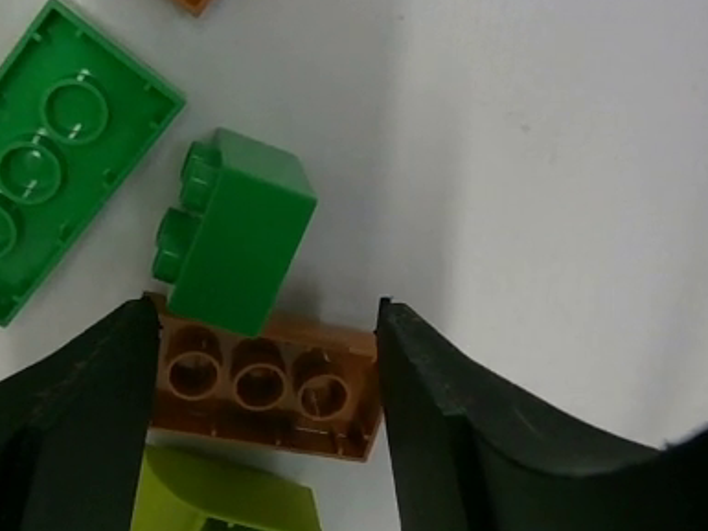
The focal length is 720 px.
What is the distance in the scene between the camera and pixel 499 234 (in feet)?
0.591

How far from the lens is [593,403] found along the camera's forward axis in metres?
0.208

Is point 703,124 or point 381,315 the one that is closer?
point 381,315

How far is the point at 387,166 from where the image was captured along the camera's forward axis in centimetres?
16.7

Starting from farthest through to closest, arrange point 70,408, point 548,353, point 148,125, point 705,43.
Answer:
point 548,353 > point 705,43 > point 148,125 > point 70,408

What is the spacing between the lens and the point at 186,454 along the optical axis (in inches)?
7.32

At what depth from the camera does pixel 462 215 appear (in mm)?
176

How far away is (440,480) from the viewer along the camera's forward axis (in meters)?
0.100

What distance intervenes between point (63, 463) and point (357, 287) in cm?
9.4

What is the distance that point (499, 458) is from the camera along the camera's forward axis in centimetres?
7.2

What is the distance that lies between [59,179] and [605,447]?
113 mm

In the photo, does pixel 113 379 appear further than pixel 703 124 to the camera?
No

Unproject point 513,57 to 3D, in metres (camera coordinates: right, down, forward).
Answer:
(0.036, -0.047, 0.163)

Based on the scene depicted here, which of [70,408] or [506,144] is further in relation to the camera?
[506,144]

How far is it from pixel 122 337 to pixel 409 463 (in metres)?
0.055

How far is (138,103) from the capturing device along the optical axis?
14.2cm

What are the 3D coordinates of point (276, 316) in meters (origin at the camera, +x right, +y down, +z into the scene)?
(-0.019, 0.012, 0.173)

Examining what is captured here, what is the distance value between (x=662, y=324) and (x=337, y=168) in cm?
10.2

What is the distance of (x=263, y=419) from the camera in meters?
0.179

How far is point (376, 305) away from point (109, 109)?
0.080 metres

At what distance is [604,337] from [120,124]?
0.446 ft

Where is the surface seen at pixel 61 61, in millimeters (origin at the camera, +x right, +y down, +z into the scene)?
(-57, -40, 135)

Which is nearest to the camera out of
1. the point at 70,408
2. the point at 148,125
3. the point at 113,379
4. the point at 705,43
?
the point at 70,408
